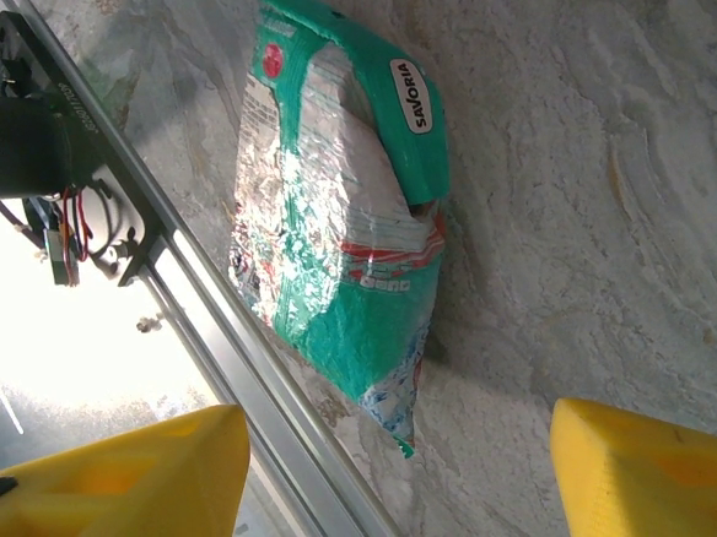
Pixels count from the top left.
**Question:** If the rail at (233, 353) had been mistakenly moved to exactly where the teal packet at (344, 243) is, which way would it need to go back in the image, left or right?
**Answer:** Left.

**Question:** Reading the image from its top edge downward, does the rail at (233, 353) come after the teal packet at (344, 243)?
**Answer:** Yes.

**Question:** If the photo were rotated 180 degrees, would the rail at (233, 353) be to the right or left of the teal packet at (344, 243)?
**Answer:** Right.

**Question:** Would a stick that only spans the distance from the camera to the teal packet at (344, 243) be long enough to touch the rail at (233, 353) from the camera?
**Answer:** No.

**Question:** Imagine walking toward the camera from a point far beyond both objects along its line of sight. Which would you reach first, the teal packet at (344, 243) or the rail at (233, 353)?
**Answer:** The rail.

